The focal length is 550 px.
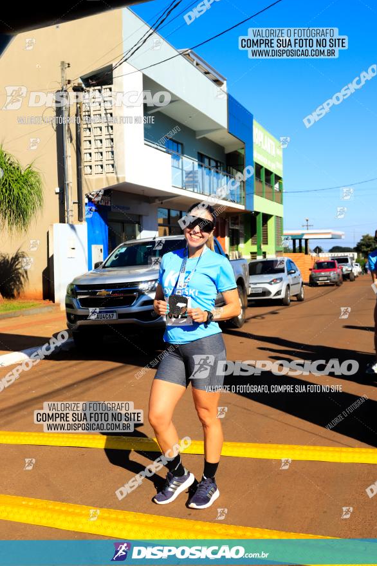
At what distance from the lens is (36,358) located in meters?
9.14

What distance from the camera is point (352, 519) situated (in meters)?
3.39

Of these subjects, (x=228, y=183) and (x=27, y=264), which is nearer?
(x=27, y=264)

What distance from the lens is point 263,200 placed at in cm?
3687

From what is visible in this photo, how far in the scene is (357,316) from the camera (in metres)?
14.6

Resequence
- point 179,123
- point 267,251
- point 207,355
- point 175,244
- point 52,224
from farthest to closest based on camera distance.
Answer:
point 267,251
point 179,123
point 52,224
point 175,244
point 207,355

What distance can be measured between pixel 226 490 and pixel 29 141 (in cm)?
1732

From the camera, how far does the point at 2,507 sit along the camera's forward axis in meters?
3.63

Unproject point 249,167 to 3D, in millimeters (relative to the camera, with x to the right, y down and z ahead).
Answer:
(3613, -6770, 32525)

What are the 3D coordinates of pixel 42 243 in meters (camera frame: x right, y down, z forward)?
(-4.98, -1.36, 18.81)

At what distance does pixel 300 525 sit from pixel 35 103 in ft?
59.9

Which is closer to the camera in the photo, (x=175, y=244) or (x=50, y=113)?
(x=175, y=244)

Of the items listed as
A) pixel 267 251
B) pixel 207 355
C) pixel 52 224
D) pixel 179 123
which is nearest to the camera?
pixel 207 355

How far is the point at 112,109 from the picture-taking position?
58.2ft

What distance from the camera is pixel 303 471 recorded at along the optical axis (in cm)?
419

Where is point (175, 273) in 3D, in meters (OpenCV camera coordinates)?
(-0.08, -0.06, 3.66)

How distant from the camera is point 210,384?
11.7ft

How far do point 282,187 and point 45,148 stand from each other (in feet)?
93.1

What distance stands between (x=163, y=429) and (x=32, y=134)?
17.3 meters

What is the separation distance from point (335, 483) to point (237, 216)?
1245 inches

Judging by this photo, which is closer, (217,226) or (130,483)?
(130,483)

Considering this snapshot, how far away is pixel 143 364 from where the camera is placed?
8.23 metres

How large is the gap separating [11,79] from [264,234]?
24.2m
